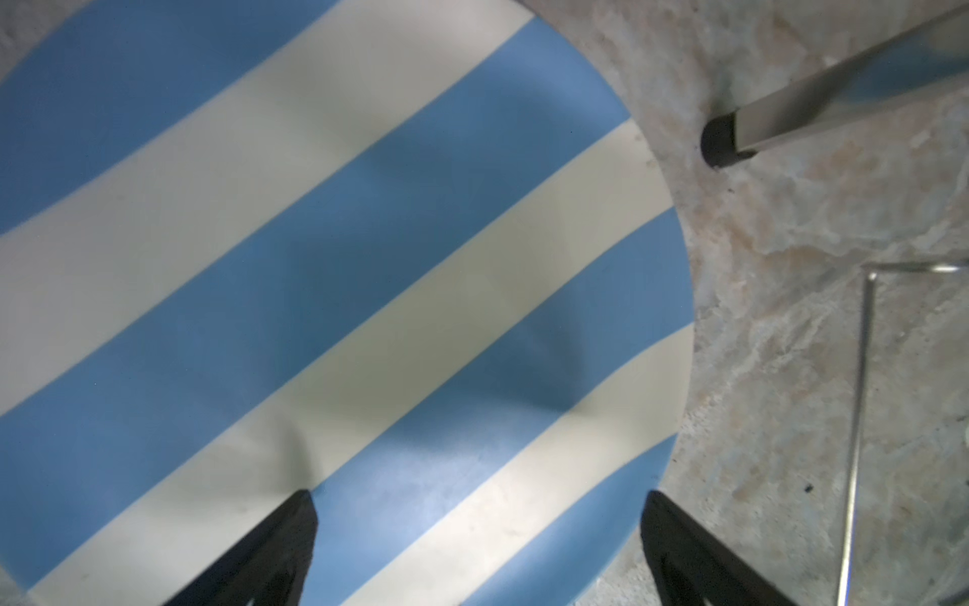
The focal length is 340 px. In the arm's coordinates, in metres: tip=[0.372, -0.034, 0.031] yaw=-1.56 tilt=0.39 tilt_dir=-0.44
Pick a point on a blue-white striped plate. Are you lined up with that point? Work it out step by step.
Blue-white striped plate: at (344, 270)
Going straight down, the gripper lands at: (465, 466)
Gap right in the picture: about -0.034 m
Gap up in the picture: about 0.061 m
Picture right, in the arm's axes = (cos(yaw), sin(yaw)) = (cos(-1.56), sin(-1.56)) = (0.011, -1.000)
Picture up, in the arm's axes = (-sin(yaw), cos(yaw)) = (1.000, 0.011)
Move = gap right * picture right + gap up * picture up = -0.034 * (0.011, -1.000) + 0.061 * (1.000, 0.011) = (0.061, 0.035) m
New position = tip + move = (0.372, -0.034) + (0.061, 0.035) = (0.433, 0.001) m
Distance to move = sqrt(0.061^2 + 0.035^2) = 0.070 m
Lined up (within 0.02 m)? 0.070 >= 0.02, so no
